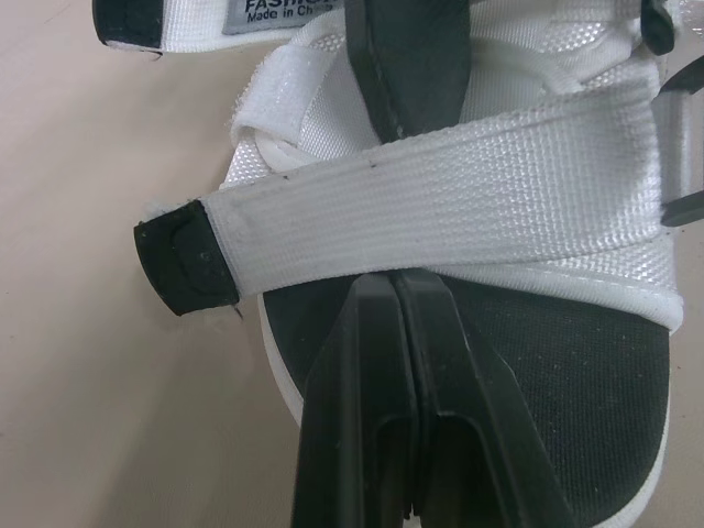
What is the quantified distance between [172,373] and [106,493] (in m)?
0.029

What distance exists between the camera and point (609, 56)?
100 mm

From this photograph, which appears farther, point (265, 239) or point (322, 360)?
point (265, 239)

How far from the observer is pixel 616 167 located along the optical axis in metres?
0.076

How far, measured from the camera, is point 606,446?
0.268 feet

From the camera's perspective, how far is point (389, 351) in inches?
2.44

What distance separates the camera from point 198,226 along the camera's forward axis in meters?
0.091

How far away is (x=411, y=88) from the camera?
0.085 m

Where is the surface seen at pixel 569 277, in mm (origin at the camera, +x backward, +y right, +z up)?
(-91, 46, -3)

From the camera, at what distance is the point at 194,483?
0.306ft

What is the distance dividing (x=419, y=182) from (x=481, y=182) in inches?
0.44

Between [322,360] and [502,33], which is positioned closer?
[322,360]

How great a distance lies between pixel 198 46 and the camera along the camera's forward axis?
122 mm

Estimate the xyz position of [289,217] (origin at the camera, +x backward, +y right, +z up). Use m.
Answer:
(-0.090, -0.013, 0.010)

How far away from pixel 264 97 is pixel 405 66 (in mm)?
41

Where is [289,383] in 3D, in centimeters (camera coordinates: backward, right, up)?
(-9.7, -1.4, -2.7)

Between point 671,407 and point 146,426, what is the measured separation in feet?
0.375

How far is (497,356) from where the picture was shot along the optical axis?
0.218 ft

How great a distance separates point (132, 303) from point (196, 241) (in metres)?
0.046

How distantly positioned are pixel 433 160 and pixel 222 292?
5.2 centimetres
